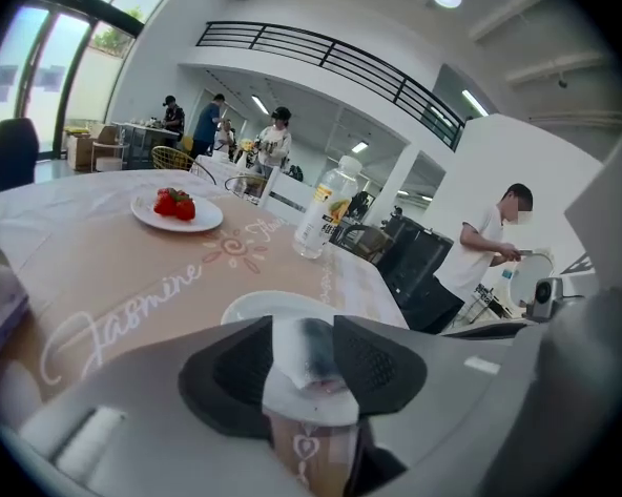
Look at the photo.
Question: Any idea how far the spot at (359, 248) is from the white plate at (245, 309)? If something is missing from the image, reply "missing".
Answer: 2.00 m or so.

